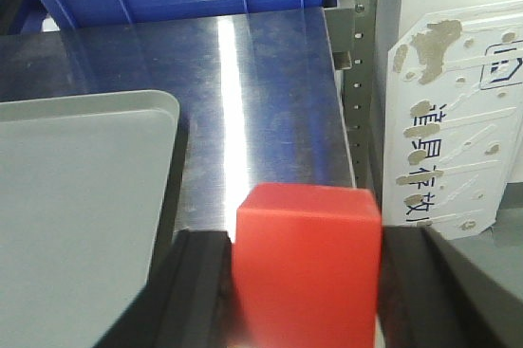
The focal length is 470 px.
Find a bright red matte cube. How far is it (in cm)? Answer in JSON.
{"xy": [306, 266], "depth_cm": 10.1}
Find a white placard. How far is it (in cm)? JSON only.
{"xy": [471, 111], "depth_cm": 91.9}
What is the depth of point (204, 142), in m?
0.38
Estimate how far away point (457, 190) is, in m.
1.07
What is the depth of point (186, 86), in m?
0.44
